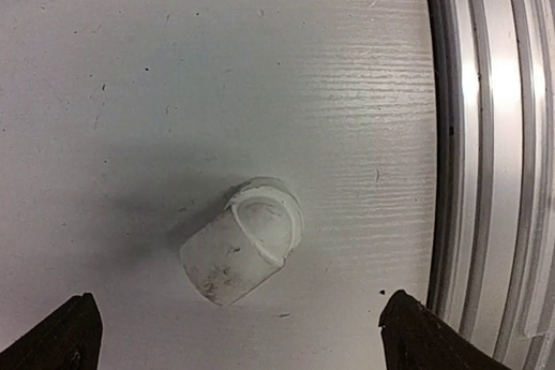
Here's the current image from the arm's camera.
From the metal rail at pixel x=490, y=117, is the gripper toward the right or left edge of the image? Answer in JSON.
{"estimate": "left"}
Starting from the fitting at pixel x=239, y=252, which way in the image do you go to reach the metal rail at pixel x=490, y=117: up or down? Answer in JSON.
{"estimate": "up"}
In the photo, does the fitting at pixel x=239, y=252 lie right or left of the metal rail at pixel x=490, y=117? Answer in JSON.
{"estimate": "left"}
